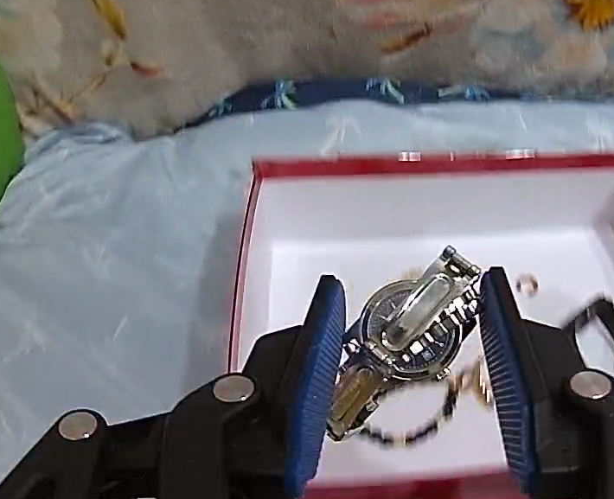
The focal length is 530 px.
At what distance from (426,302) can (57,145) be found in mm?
553

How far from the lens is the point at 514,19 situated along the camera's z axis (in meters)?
0.455

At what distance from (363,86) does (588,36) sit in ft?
0.801

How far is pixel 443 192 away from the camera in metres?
0.418

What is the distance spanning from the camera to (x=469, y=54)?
1.642 feet

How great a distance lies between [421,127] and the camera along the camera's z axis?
480mm

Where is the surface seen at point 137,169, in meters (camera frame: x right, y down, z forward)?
(-0.171, -0.073, 0.510)

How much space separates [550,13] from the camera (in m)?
0.442

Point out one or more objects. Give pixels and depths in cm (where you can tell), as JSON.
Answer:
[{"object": "bead bracelet", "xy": [410, 431]}, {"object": "black band", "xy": [613, 335]}, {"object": "small ring", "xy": [527, 281]}, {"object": "light blue bedsheet", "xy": [62, 279], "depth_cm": 44.2}, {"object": "silver wristwatch", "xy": [410, 335], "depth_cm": 12.5}]

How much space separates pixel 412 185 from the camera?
0.413 m

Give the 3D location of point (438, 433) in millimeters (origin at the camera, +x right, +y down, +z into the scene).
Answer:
(83, 128, 340)

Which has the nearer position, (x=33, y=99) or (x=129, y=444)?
(x=129, y=444)

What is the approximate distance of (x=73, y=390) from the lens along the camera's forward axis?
0.375 meters

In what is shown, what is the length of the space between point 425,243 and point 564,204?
12.9 centimetres

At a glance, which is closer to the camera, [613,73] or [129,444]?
[129,444]

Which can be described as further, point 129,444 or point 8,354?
point 8,354

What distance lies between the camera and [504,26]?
46.4 cm

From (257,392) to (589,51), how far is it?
547 mm
